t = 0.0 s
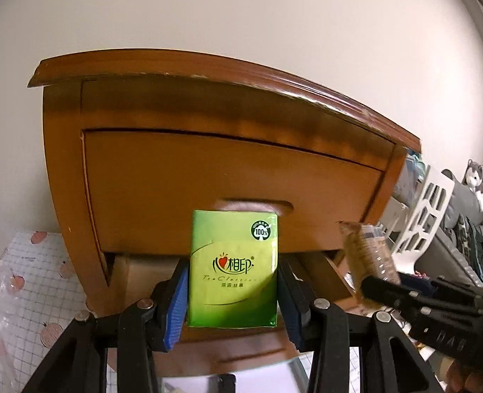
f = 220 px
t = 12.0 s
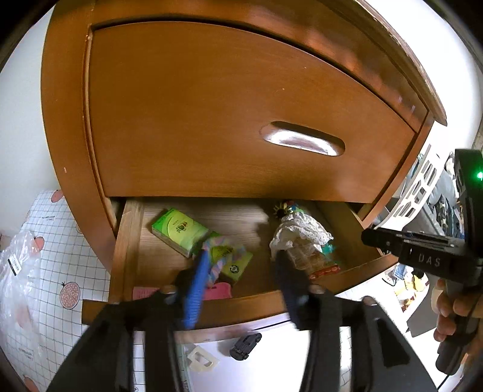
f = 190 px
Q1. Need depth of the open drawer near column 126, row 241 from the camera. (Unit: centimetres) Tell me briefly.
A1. Around 16.3cm.

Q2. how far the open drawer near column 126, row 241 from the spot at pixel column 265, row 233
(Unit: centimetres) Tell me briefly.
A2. 20.7cm or so.

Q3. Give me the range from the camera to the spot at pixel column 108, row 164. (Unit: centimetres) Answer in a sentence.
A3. I'd say 12.3cm.

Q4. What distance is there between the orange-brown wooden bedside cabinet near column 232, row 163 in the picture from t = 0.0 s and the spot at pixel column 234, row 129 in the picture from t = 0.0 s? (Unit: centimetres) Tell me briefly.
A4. 3.5cm

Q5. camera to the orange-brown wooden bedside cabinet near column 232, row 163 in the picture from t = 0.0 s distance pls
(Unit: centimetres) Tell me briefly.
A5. Close to 21.3cm.

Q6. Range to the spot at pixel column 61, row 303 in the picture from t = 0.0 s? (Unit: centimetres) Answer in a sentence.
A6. It's roughly 34.2cm from the lens.

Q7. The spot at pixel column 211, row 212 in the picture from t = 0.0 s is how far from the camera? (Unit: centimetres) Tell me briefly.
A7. 11.6cm.

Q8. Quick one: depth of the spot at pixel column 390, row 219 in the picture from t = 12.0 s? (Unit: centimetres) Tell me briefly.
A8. 57.0cm.

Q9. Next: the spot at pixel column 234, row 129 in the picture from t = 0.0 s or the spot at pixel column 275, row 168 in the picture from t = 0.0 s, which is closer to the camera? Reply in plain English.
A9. The spot at pixel column 234, row 129 in the picture from t = 0.0 s, I think.

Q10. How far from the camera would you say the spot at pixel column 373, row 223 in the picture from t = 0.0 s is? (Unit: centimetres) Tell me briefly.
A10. Looks like 32.3cm.

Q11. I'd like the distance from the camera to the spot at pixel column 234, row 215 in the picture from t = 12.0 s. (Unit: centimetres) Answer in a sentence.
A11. The spot at pixel column 234, row 215 in the picture from t = 12.0 s sits about 30.6cm away.

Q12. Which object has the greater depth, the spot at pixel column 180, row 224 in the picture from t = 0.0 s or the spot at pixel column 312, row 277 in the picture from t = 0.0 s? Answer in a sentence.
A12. The spot at pixel column 312, row 277 in the picture from t = 0.0 s is further.

